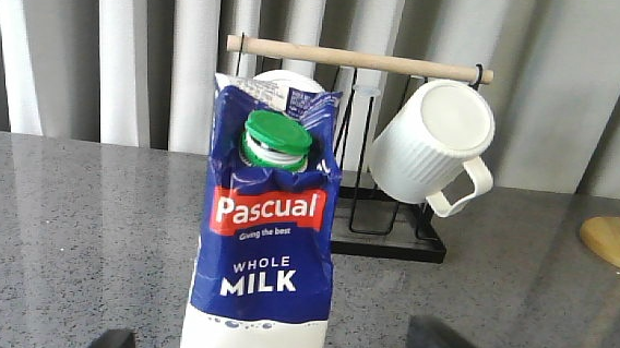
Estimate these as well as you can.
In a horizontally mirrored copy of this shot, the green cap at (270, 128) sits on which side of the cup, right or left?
Right.
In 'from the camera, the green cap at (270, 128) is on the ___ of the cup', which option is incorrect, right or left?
Right.
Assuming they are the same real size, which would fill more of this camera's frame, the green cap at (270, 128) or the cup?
The green cap.
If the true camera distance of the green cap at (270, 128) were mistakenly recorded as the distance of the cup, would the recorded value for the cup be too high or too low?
Too low.
